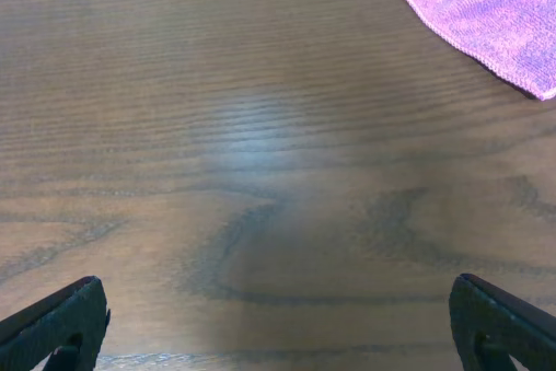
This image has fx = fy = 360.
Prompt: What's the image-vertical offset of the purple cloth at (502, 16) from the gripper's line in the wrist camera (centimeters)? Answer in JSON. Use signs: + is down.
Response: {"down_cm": -6.8}

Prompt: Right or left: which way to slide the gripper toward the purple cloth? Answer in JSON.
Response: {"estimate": "right"}

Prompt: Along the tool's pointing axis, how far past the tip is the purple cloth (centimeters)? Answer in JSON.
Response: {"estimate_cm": 18.5}

